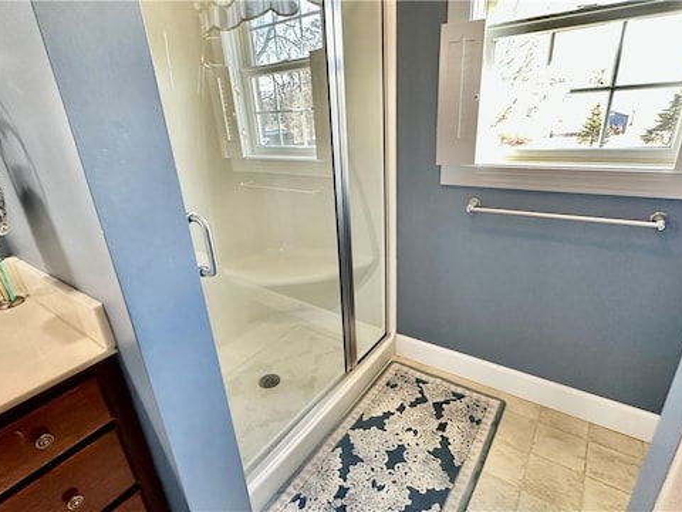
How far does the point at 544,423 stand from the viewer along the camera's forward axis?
1676mm

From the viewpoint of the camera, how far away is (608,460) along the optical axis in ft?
4.88

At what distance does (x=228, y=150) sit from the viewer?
2058 millimetres

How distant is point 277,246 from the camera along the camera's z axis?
7.62 ft

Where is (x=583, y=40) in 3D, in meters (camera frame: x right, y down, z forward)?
(0.85, -0.76, 1.29)

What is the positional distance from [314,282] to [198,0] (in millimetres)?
1587

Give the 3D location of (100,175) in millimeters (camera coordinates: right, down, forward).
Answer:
(-415, -138, 615)

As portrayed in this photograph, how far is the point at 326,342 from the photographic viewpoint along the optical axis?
2051 mm

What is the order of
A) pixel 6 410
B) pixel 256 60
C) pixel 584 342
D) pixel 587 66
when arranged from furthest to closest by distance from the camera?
pixel 256 60
pixel 584 342
pixel 587 66
pixel 6 410

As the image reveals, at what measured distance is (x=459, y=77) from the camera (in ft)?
4.79

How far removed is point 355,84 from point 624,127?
1.09 metres

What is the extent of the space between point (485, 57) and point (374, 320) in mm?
1398

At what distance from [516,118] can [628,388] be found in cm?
122

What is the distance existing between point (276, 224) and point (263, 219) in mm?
83

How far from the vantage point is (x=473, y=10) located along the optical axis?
1.38 m

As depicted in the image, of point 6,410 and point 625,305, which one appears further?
point 625,305

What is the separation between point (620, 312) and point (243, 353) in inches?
71.4

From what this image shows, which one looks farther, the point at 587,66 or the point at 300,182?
the point at 300,182

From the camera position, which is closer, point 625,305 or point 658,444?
point 658,444

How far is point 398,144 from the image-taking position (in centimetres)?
175

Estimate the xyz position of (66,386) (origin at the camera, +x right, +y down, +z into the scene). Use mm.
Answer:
(-585, 276, 758)

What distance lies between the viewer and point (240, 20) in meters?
1.90

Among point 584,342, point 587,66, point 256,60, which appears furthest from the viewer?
point 256,60
